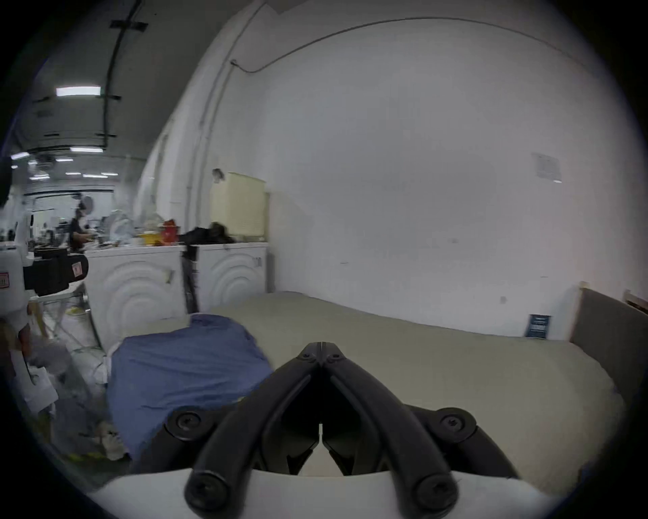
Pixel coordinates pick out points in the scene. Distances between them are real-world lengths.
Pixel <459, 167> and pixel <212, 279> are 156.1 cm apart.
In the real scene, pixel <275, 322> and pixel <420, 230> are separated by 89.2 cm, point to point.
Between pixel <283, 265> and pixel <420, 230>, the nearer to the camera turns out to be pixel <420, 230>.
